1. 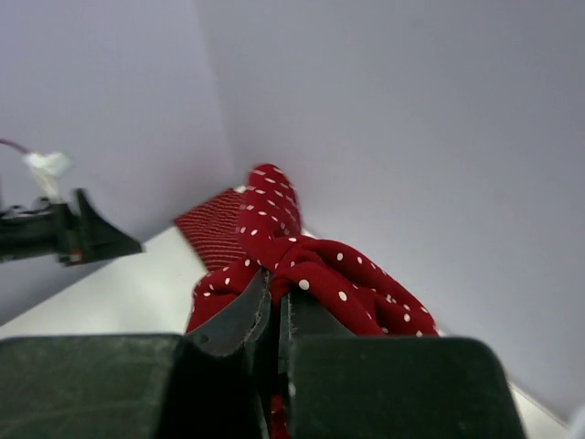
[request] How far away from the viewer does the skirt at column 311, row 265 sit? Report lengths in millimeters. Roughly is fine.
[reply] 112
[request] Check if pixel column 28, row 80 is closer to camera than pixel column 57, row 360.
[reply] No
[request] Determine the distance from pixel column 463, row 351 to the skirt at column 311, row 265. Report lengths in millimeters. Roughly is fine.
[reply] 81
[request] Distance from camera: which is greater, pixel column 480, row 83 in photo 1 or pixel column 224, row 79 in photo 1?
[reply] pixel column 224, row 79 in photo 1
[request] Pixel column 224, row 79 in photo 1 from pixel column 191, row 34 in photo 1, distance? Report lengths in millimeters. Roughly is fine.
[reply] 106
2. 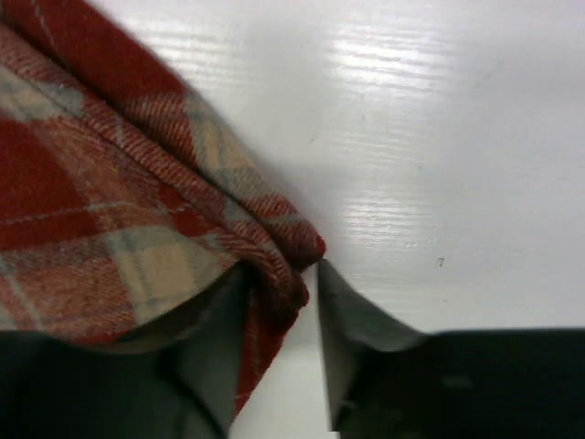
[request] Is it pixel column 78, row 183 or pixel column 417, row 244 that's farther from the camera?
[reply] pixel column 417, row 244
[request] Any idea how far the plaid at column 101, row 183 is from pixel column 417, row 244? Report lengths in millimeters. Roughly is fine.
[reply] 137
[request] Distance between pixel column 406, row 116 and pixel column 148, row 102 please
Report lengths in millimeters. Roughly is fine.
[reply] 102
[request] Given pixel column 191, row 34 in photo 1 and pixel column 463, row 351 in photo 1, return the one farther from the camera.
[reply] pixel column 191, row 34 in photo 1
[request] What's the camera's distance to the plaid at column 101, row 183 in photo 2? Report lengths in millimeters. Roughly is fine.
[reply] 139
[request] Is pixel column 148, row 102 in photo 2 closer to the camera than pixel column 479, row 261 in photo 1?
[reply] Yes
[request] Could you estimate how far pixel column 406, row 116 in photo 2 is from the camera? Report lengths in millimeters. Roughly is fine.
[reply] 143
